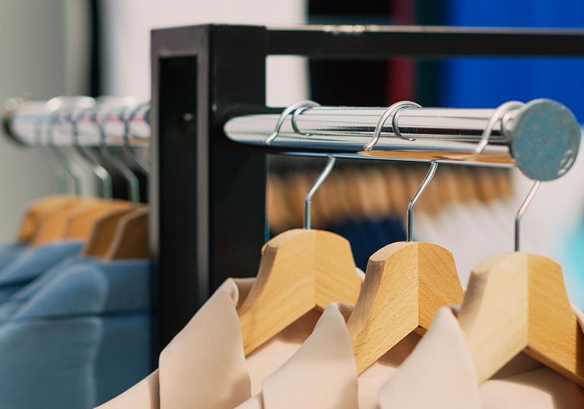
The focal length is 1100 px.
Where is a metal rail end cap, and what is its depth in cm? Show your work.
Position in the image: (545, 139)
Opposite edges: (543, 180), (545, 99)
Size in pixels = √((545 − 543)² + (180 − 99)²) = 81 px
Physical size ≈ 3.4 cm
Distance from the camera = focal length × physical size / size in pixels = 1100 × 3.4 / 81 = 46.2 cm
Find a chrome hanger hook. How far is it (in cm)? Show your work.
Position in the image: (114, 159)
Opposite edges: (97, 111), (138, 203)
Size in pixels = √((138 − 97)² + (203 − 111)²) = 101 px
Physical size ≈ 7.8 cm
Distance from the camera = focal length × physical size / size in pixels = 1100 × 7.8 / 101 = 85.0 cm
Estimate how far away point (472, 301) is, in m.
0.468
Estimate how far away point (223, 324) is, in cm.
52.9
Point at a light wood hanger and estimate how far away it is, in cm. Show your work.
Position in the image: (401, 293)
Opposite edges: (357, 370), (436, 165)
Size in pixels = √((436 − 357)² + (370 − 165)²) = 220 px
Physical size ≈ 10.1 cm
Distance from the camera = focal length × physical size / size in pixels = 1100 × 10.1 / 220 = 50.5 cm
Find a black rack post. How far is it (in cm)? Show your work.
Position in the image: (203, 167)
Opposite edges: (156, 354), (210, 25)
Size in pixels = √((210 − 156)² + (354 − 25)²) = 333 px
Physical size ≈ 19.8 cm
Distance from the camera = focal length × physical size / size in pixels = 1100 × 19.8 / 333 = 65.4 cm
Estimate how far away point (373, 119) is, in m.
0.515
